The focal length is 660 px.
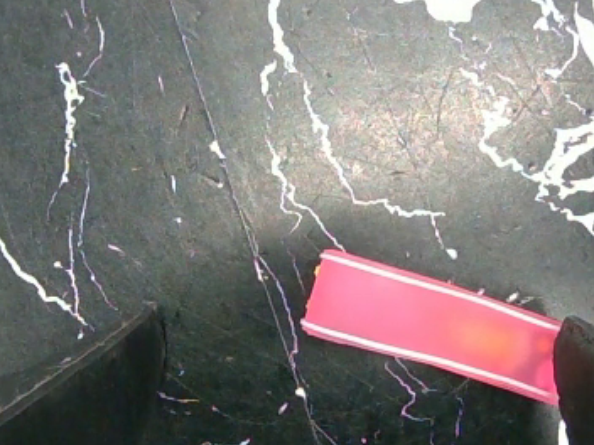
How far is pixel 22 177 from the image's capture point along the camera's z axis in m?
0.156

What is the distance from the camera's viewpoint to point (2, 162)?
0.514 ft

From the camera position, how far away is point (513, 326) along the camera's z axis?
0.143 metres

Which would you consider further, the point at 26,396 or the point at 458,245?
the point at 458,245

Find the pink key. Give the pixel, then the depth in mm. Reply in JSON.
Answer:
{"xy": [426, 324], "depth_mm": 140}

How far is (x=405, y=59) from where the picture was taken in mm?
153

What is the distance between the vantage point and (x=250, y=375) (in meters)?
0.153

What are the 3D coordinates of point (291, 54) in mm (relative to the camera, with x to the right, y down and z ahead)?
(-1, -38, 154)

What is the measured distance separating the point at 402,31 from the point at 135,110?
0.064 meters

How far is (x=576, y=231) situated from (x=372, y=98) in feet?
0.187

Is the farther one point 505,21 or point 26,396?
point 505,21

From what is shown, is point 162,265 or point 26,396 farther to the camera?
point 162,265

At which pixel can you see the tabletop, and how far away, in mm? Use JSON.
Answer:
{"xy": [90, 41], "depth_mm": 156}

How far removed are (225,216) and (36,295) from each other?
47mm

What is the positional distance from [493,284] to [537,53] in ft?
0.180

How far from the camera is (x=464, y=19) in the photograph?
0.499 feet

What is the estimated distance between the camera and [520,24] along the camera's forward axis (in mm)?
151

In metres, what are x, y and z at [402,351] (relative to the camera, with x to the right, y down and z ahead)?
(0.023, 0.028, 0.139)

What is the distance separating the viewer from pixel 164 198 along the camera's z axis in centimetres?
15.5
